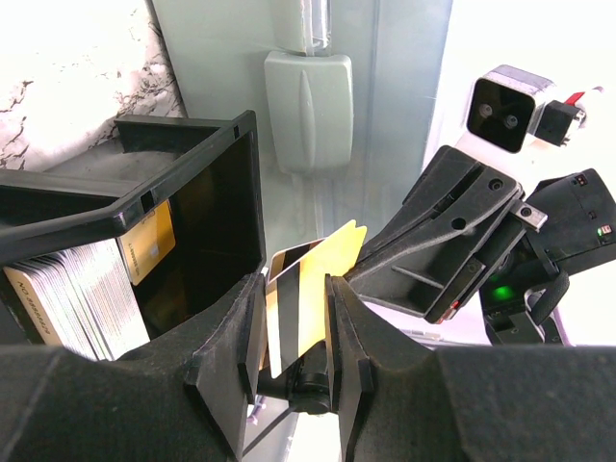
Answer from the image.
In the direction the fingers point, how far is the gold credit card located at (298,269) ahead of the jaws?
Around 1.5 cm to go.
